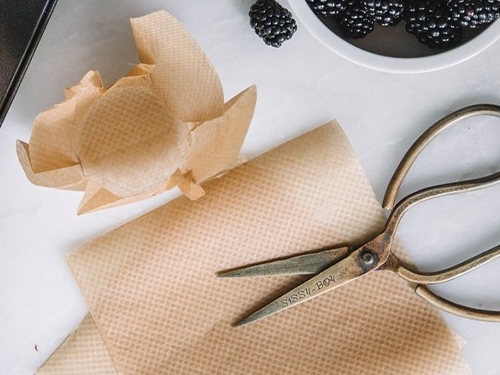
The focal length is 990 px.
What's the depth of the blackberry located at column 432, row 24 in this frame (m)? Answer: 0.421 m
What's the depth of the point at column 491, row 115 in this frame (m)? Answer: 0.456 m
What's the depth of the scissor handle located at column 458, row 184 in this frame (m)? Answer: 0.455 m
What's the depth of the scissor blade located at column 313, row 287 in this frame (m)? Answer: 0.456 m
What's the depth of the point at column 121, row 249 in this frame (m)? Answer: 0.477 m
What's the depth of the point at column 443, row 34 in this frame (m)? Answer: 0.421 m
